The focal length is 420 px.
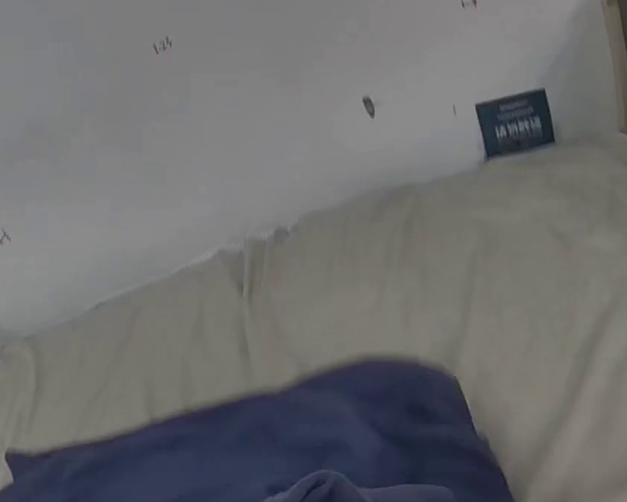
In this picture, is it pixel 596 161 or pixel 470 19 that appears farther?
pixel 470 19

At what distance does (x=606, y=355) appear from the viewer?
331 mm

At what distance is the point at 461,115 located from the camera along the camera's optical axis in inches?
33.95

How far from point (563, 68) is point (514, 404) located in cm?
82.1

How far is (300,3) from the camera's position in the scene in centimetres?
76.2

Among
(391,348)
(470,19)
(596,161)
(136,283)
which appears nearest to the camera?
(391,348)

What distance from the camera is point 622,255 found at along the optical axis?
0.439 metres

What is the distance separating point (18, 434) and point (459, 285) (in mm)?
725

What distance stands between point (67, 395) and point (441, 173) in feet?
2.851

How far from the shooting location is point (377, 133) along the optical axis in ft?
2.900

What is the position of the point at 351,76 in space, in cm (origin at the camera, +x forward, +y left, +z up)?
(83.0, -8.0, 35.9)

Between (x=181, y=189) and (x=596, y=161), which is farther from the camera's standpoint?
(x=181, y=189)

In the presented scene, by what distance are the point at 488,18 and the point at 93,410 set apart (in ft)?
3.361

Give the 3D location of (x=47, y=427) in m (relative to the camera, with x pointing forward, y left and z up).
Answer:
(0.536, 0.421, -0.264)

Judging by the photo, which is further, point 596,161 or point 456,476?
point 596,161

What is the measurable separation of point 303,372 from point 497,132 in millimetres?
713

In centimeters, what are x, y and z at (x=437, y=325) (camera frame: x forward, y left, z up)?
(45.8, -14.0, -8.0)

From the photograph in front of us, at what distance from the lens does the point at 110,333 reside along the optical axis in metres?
0.742

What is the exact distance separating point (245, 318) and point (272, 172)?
415 mm

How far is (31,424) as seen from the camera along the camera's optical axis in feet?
1.835

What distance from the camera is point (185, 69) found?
2.665ft

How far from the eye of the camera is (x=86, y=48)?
0.772m

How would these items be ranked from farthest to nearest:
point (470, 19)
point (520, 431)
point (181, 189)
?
point (181, 189)
point (470, 19)
point (520, 431)
